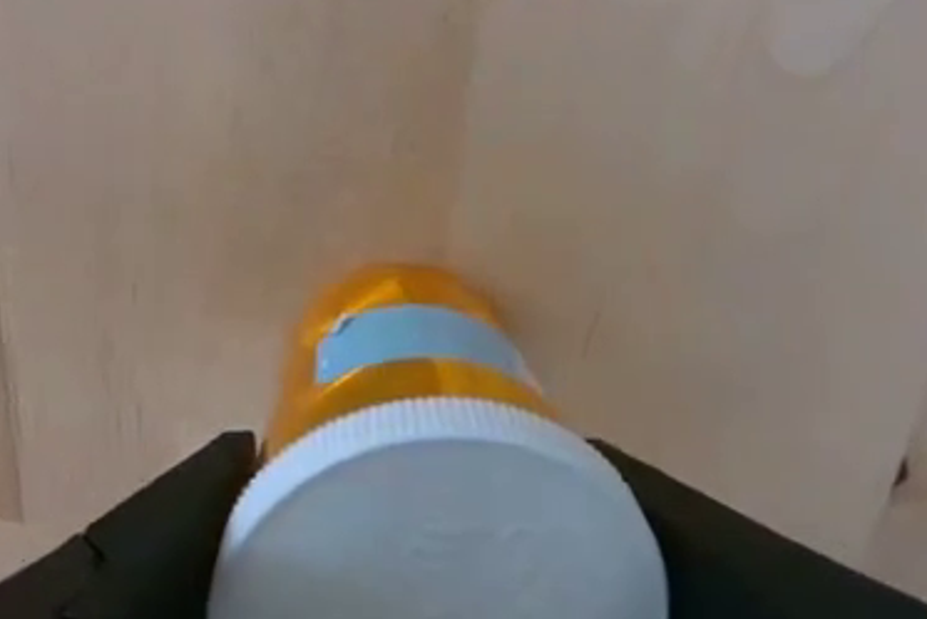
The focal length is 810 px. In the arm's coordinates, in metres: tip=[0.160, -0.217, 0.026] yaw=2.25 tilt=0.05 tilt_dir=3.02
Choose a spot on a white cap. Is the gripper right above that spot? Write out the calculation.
White cap: pixel (438, 592)
Where the gripper would land: (422, 480)
Offset right in the image ≈ -0.003 m
Offset up in the image ≈ 0.008 m (measured parallel to the ground, though from here the point appears below the landing spot)
Image right, in the arm's axes = (cos(yaw), sin(yaw)) = (cos(2.25), sin(2.25)) = (-0.628, 0.778)
Image up, in the arm's axes = (-sin(yaw), cos(yaw)) = (-0.778, -0.628)
Move = offset right * image right + offset up * image up = -0.003 * (-0.628, 0.778) + 0.008 * (-0.778, -0.628) = (-0.004, -0.007) m
Goal = tip + move = (0.160, -0.217) + (-0.004, -0.007) = (0.156, -0.224) m
Length of the move = sqrt((-0.004)^2 + (-0.007)^2) = 0.008 m
Lined up (within 0.02 m)? 0.008 < 0.02, so yes
